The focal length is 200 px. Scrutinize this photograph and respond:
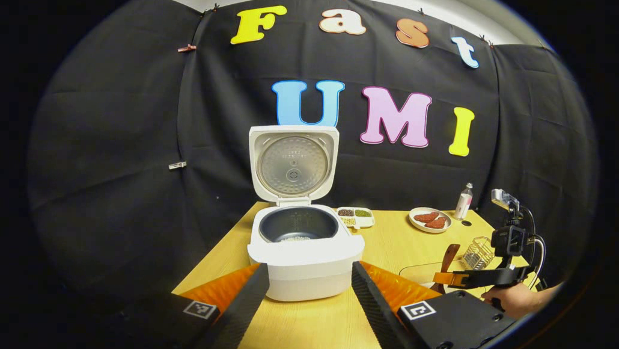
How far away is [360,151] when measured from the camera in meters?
0.875

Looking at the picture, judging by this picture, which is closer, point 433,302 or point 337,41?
point 433,302

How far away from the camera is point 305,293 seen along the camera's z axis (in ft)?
1.078

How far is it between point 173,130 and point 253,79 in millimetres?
485

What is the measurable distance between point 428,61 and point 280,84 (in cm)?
78.4

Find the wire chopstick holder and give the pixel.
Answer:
(478, 253)

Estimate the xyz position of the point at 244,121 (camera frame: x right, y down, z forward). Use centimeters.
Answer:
(-30.9, -28.5, 84.6)

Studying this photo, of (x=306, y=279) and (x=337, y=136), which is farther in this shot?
(x=337, y=136)

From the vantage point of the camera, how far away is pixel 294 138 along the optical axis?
0.486 m

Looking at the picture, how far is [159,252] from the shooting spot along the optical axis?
0.653 m

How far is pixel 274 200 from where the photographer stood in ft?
1.860

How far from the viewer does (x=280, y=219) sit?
1.832ft

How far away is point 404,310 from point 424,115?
3.149ft

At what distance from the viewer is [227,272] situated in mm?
433

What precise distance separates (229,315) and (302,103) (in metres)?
0.890

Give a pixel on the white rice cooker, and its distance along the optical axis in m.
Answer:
[306, 258], 0.306 m

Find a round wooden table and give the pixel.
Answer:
[319,330]

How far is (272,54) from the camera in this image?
0.749m

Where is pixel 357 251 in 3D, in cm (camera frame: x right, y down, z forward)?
(9.1, 16.3, 32.4)
